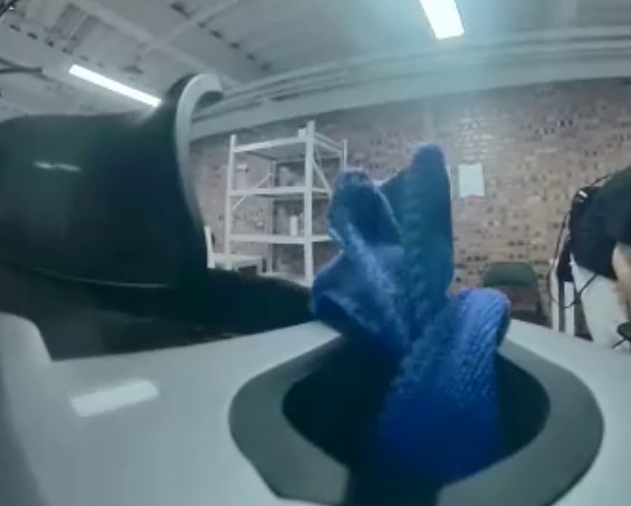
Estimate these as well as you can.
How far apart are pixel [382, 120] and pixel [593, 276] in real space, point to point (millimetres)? 2302 mm
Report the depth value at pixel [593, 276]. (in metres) 0.819 m
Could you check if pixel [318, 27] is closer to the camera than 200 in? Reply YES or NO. YES
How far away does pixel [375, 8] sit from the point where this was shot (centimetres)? 181.0 cm
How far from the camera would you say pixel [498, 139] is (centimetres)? 194.0 cm
